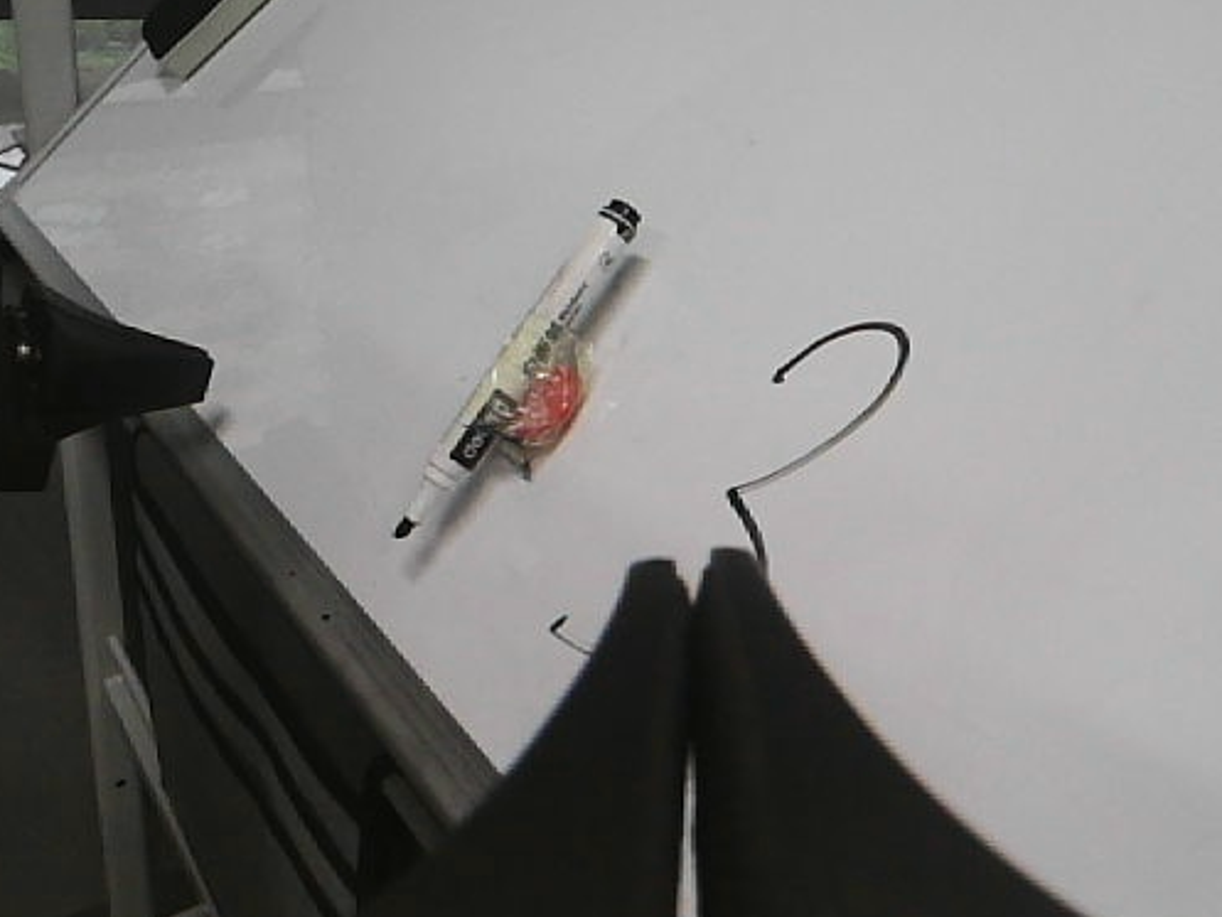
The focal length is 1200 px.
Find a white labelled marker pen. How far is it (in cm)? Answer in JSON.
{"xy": [583, 276], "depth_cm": 41.7}
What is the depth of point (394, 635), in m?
0.40
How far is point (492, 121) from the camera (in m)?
0.56
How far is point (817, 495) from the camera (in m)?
0.34
